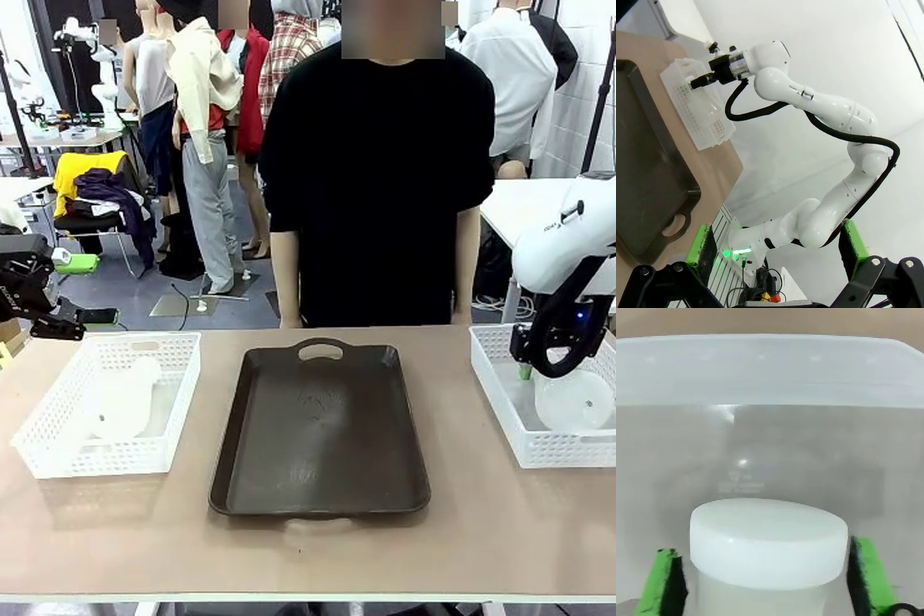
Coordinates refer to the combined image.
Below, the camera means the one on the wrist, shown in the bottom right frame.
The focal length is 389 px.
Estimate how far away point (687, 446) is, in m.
0.149
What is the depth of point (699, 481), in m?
0.154
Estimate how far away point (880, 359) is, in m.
0.065
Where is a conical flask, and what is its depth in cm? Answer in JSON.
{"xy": [761, 541], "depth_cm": 11.3}
